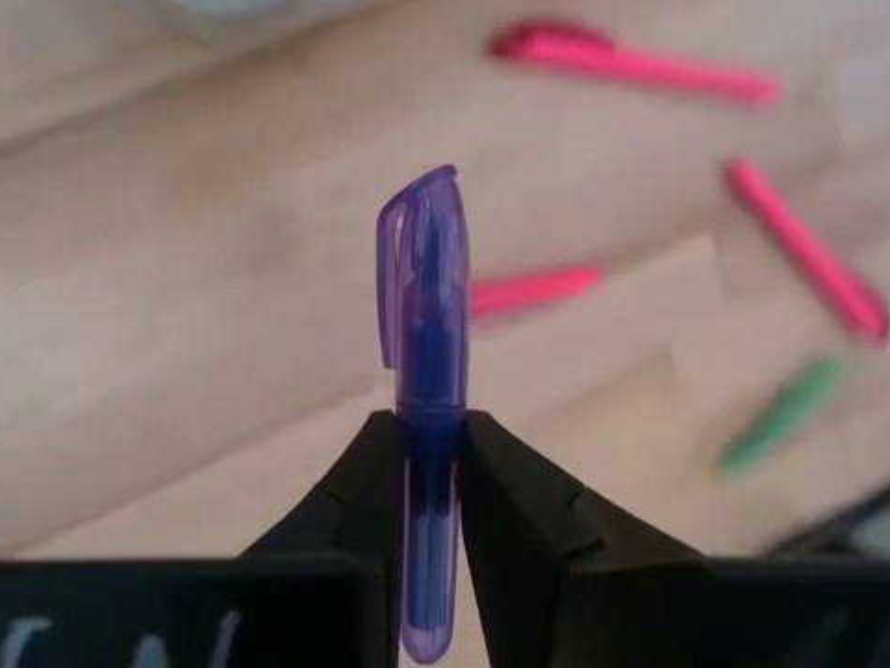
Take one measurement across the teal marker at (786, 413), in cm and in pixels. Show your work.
True size: about 8.6 cm
Edges: (729, 477), (835, 360)
Size in pixels = sqrt((835 - 729)^2 + (477 - 360)^2) = 158 px
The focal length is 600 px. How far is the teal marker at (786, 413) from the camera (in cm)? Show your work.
Distance from the camera = focal length * true size / size in pixels = 600 * 8.6 / 158 = 32.7 cm
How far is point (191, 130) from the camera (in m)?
0.216
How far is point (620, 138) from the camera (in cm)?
25.9
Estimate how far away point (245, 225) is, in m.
0.229
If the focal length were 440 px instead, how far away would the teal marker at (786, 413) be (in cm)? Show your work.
Distance from the camera = focal length * true size / size in pixels = 440 * 8.6 / 158 = 23.9 cm
